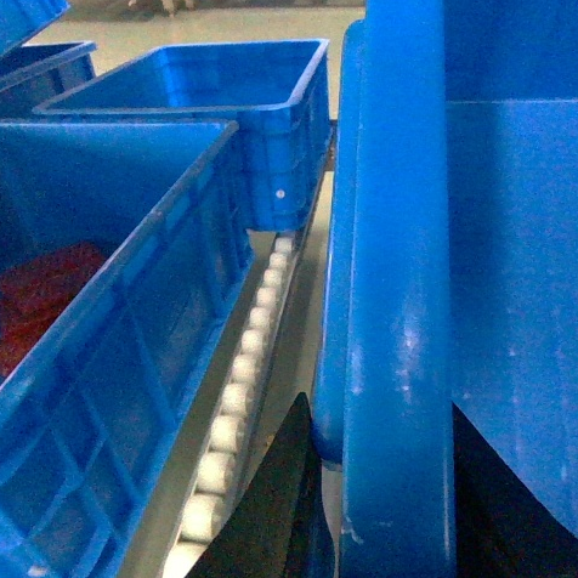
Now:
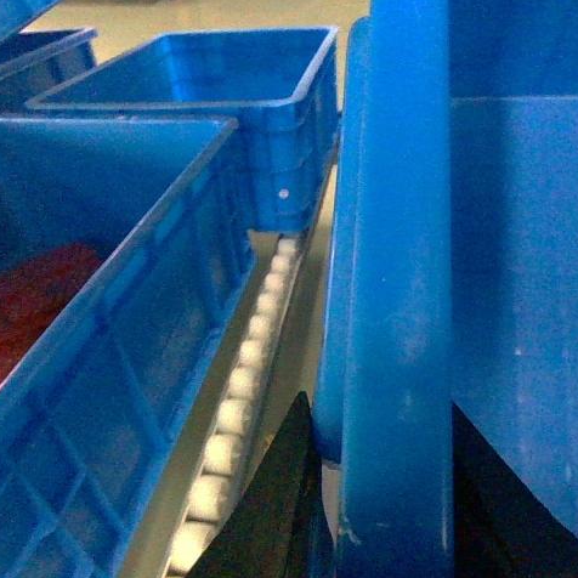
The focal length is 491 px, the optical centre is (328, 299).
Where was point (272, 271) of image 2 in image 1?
[270, 267]
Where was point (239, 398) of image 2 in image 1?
[242, 383]
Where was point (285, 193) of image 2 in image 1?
[282, 194]
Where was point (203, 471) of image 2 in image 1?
[209, 448]
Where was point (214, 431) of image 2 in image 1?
[219, 412]
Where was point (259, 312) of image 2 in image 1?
[259, 305]
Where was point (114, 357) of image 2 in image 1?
[130, 333]
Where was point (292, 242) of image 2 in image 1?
[288, 240]
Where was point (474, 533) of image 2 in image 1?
on the gripper
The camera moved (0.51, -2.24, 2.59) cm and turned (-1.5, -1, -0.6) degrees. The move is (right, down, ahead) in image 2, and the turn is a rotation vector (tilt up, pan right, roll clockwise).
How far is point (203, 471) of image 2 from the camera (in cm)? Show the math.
Match in image 1: (209, 448)
Lens distortion: small
Without the rotation = (209, 448) rotated by (1.5, 1, 0.6) degrees = (217, 432)
Parallax in y = 432 - 471 = -39 px
Pixels from centre = 432 - 299 = 133 px
Depth = (focal length * move down - pixels from centre * move ahead) / parallax = (491 * (-2.24) - 133 * 2.59) / (-39) = (-1099.84 - 344.47) / (-39) = -1444.31 / (-39) = 37.0 cm
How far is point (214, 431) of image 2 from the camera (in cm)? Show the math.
Match in image 1: (219, 412)
Lens distortion: small
Without the rotation = (219, 412) rotated by (1.5, 1, 0.6) degrees = (227, 397)
Parallax in y = 397 - 431 = -34 px
Pixels from centre = 397 - 299 = 98 px
Depth = (focal length * move down - pixels from centre * move ahead) / parallax = (491 * (-2.24) - 98 * 2.59) / (-34) = (-1099.84 - 253.82) / (-34) = -1353.66 / (-34) = 39.8 cm
